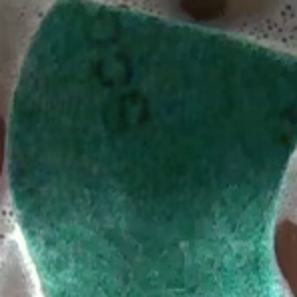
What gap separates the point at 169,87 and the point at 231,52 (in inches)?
0.59

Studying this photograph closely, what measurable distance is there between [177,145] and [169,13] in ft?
0.129

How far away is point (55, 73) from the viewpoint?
0.141 metres

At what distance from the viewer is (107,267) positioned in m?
0.142

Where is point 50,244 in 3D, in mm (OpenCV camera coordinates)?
(-21, 21, 145)

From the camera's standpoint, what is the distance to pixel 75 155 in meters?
0.141

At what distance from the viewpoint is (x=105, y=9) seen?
5.47 inches

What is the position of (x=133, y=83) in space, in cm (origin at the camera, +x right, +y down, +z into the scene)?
(-0.3, -1.3, 13.9)

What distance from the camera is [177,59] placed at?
5.45 inches

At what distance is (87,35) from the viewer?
13.9cm

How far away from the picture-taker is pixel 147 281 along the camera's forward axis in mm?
142

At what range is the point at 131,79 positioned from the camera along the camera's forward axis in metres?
0.139

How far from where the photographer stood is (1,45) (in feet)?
0.527

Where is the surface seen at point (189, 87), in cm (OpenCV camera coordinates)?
(0.9, -1.3, 13.9)
